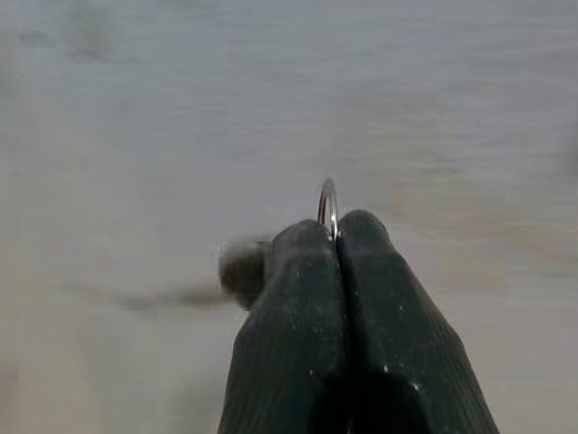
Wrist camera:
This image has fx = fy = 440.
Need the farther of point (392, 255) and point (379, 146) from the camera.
Point (379, 146).

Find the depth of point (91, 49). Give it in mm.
Around 219 mm.

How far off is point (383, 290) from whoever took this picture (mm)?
Around 67 mm.

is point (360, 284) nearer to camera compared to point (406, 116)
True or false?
True.

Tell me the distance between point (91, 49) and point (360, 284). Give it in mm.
Around 208 mm.

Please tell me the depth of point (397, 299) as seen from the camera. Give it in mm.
Around 65 mm.

